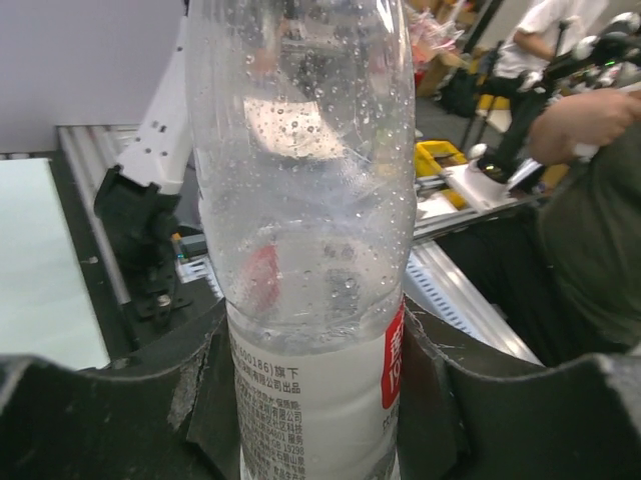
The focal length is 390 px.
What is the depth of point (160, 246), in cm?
49.3
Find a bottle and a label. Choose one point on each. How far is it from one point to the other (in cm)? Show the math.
Bottle: at (301, 87), depth ≈ 7.7 cm
Label: at (318, 414), depth ≈ 8.7 cm
Difference across the image ≈ 6.9 cm
Depth difference = 8.7 - 7.7 = 1.0 cm
Distance = √(difference across the image² + depth difference²) = √(6.9² + 1.0²) = 7.0 cm
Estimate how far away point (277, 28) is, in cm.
7.4
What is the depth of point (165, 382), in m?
0.061
